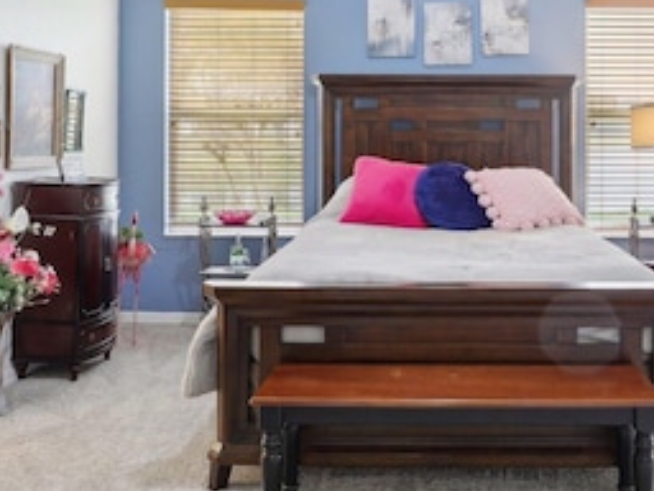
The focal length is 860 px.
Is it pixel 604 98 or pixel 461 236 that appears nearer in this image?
pixel 461 236

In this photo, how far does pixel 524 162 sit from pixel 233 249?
1.85m

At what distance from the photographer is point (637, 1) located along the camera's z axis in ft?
16.9

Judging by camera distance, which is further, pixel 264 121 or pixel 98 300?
pixel 264 121

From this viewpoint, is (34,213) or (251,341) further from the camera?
(34,213)

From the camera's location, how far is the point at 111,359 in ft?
16.5

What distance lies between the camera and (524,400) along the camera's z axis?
261cm

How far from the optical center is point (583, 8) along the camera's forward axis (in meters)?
5.25

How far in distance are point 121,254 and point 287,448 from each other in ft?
8.51

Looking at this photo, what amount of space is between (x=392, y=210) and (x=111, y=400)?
1626 millimetres

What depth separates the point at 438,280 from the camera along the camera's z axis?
9.96 feet

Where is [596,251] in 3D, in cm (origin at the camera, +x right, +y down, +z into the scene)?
(112, 3, 349)

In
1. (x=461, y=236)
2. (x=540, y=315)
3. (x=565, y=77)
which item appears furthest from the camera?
(x=565, y=77)

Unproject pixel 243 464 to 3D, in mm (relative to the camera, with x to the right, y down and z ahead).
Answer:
(-265, 733, 3123)

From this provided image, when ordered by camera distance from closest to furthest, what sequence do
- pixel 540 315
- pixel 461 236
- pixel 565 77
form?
1. pixel 540 315
2. pixel 461 236
3. pixel 565 77

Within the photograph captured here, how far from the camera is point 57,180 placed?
487 cm

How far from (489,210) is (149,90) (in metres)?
2.51

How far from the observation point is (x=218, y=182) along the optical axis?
18.9 feet

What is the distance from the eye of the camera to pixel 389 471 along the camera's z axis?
3245mm

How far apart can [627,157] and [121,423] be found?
3414 millimetres

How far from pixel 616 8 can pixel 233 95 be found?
8.36 feet

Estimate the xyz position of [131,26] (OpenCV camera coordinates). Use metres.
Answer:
(-1.25, -1.43, 5.69)

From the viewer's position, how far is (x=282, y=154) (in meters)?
5.66
